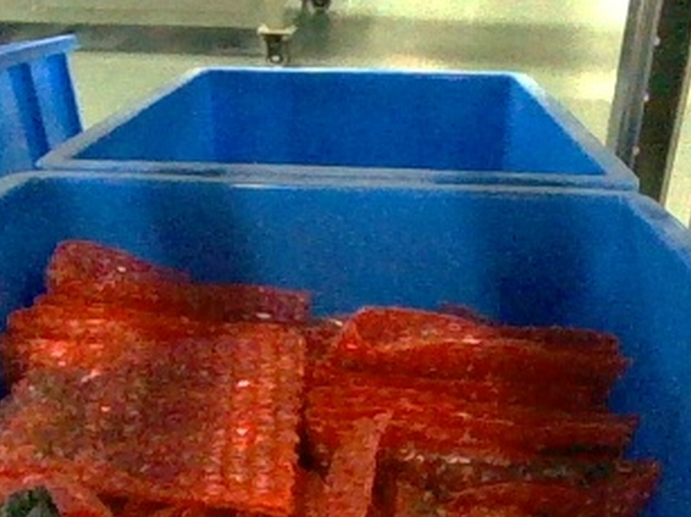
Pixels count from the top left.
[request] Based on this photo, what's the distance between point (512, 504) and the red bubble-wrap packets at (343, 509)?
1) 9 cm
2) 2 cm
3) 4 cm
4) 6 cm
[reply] 1) 9 cm
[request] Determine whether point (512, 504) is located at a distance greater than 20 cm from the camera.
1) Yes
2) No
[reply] 1) Yes
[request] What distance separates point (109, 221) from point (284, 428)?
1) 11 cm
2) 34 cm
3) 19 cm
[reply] 3) 19 cm
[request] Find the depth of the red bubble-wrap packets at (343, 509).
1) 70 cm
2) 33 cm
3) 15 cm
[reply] 2) 33 cm
